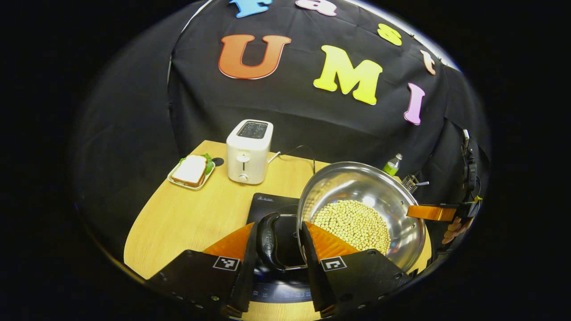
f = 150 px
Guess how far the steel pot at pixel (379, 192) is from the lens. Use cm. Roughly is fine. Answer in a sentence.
The distance between the lens and the steel pot at pixel (379, 192) is 23 centimeters.

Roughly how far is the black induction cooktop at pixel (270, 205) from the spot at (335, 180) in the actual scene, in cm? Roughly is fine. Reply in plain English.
Straight-line distance, the black induction cooktop at pixel (270, 205) to the spot at (335, 180): 18 centimeters.

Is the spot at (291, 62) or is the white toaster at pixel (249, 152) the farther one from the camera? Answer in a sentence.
Checking the spot at (291, 62) against the white toaster at pixel (249, 152), the farther from the camera turns out to be the spot at (291, 62).

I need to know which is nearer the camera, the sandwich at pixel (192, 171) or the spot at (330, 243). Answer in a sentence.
Looking at the sandwich at pixel (192, 171) and the spot at (330, 243), the camera sits closer to the spot at (330, 243).

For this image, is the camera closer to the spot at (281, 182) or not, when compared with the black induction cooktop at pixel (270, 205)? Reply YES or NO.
NO

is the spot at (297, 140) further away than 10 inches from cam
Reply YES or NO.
YES

